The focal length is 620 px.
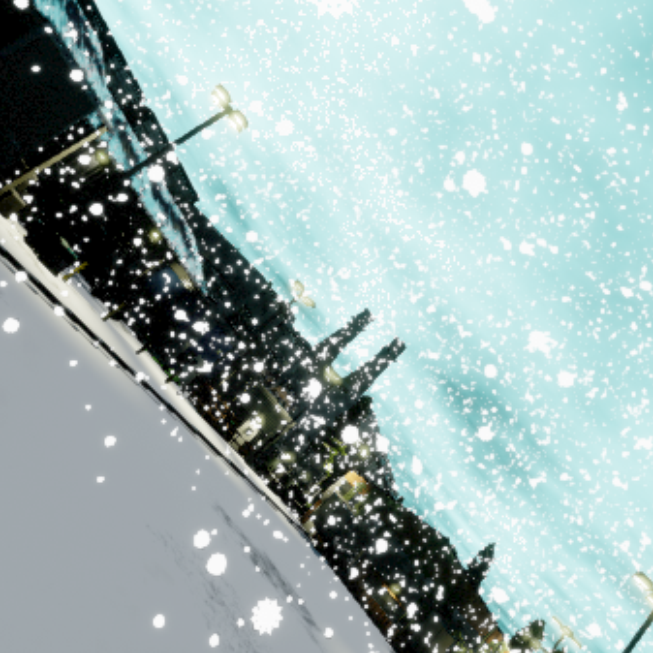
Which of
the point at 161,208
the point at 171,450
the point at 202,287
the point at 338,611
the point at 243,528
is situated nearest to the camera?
the point at 171,450

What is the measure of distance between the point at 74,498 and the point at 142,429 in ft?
34.8

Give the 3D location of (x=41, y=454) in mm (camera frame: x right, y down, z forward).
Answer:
(-4197, 1763, 10281)

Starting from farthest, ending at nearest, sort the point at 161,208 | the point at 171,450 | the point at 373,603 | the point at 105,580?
the point at 373,603 > the point at 161,208 > the point at 171,450 > the point at 105,580

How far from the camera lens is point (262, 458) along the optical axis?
5459 centimetres

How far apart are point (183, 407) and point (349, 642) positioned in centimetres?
1445

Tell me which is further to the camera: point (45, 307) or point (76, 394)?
point (45, 307)

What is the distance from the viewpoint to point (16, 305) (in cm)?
1661

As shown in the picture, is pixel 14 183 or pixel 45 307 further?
pixel 14 183

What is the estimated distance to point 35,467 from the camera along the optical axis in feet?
31.6

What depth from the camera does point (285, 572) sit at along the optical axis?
27.7m

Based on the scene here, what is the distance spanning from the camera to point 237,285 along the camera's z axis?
52.2 meters

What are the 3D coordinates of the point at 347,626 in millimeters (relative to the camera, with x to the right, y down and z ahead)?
(1397, 14915, 35150)

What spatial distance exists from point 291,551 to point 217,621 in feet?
83.3

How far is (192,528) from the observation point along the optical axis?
16785 mm

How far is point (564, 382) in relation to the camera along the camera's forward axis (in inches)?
276

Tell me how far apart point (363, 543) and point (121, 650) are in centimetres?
6082

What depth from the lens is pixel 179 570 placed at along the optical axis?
1277 cm

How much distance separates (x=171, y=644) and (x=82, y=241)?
3533 centimetres

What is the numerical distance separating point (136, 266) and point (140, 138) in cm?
1075

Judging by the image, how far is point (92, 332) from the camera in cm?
2420

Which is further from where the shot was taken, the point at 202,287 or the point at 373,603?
the point at 373,603

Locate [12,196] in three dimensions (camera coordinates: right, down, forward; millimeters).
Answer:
(-13009, -5732, 26872)
